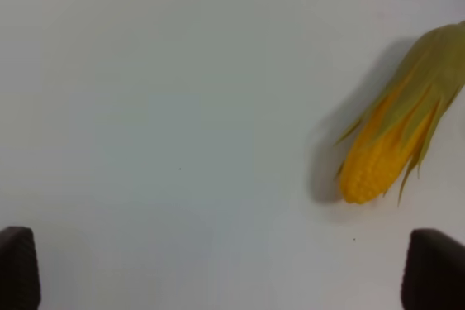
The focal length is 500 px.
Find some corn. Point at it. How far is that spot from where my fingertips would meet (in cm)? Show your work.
Where the fingertips would meet: pixel (218, 258), depth ≈ 12.4 cm
Corn: pixel (391, 142), depth ≈ 35.2 cm
Forward = object depth - fingertip depth = 35.2 - 12.4 = 22.8 cm
Right of the fingertips ≈ 12.7 cm
Down from the fingertips ≈ -2.6 cm
Straight-line distance = √(forward² + right² + down²) = √(22.8² + 12.7² + (-2.6)²) = 26.2 cm
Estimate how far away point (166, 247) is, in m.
0.363
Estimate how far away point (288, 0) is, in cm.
47.2
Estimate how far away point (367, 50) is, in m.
0.450
